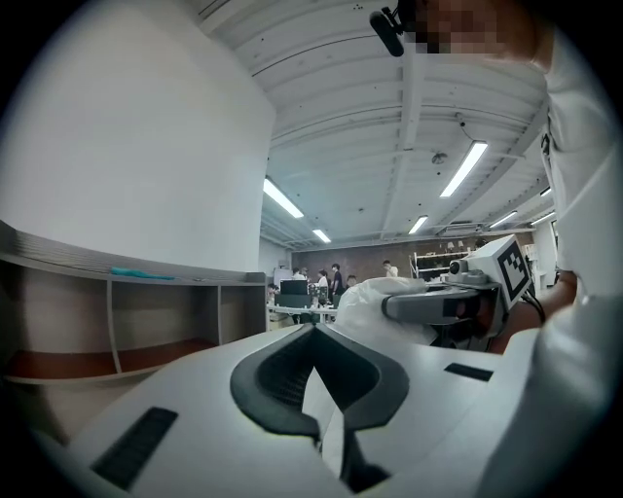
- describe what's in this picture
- A fisheye view past black gripper jaws shows an empty-looking cubby shelf on the left, a person in white holding a device on the right, and people at desks in the back of a large room.
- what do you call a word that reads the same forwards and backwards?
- a palindrome
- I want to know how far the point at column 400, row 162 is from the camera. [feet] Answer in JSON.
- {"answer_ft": 5.4}
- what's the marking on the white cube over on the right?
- black and white square fiducial-style pattern
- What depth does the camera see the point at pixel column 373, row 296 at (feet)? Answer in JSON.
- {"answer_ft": 0.5}
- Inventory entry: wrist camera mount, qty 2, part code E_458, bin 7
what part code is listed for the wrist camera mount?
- E_458
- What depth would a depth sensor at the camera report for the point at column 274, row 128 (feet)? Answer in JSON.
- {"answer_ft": 4.6}
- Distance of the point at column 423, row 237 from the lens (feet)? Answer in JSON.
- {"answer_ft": 14.1}
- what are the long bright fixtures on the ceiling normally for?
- They light up the room.
